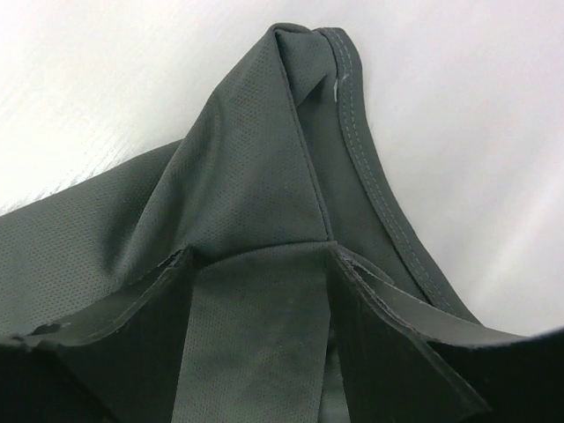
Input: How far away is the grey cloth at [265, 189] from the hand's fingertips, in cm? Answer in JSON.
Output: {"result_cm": 2.7}
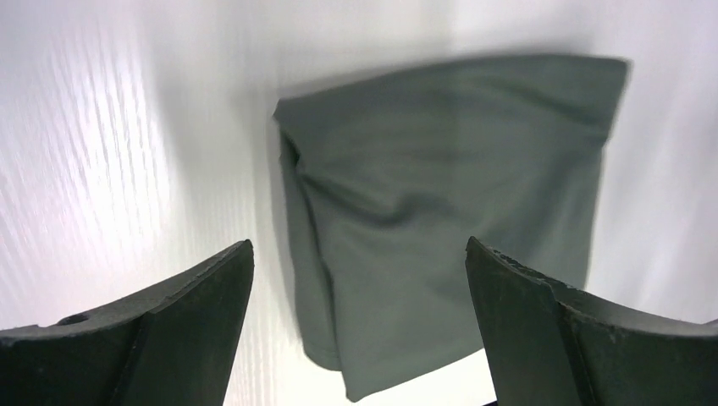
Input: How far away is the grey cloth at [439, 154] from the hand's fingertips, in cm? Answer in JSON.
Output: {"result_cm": 10.2}
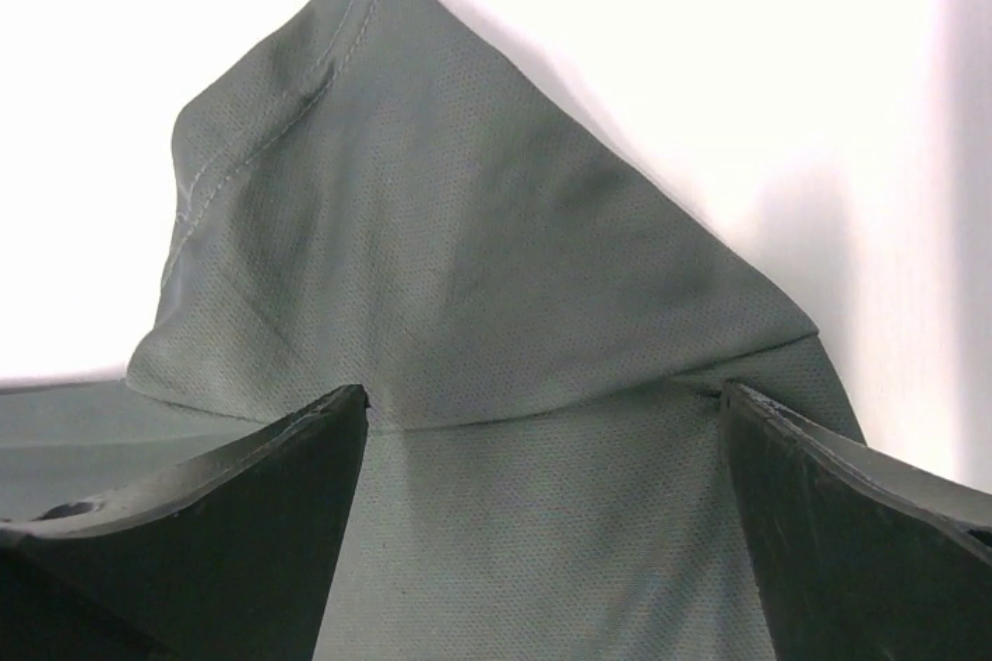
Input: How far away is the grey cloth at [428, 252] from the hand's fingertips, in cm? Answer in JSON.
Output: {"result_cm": 4.8}
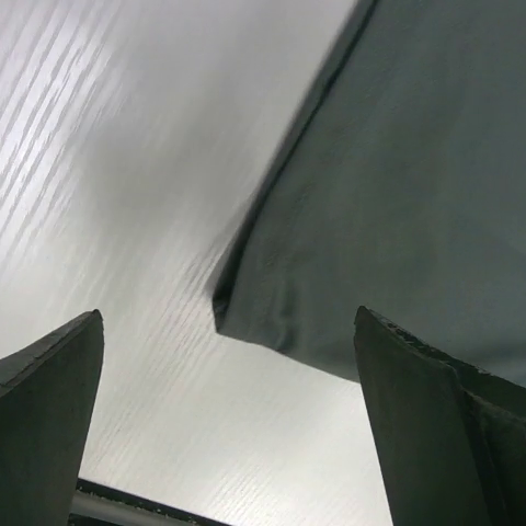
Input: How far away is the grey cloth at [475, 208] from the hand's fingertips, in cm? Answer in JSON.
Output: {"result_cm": 12.7}
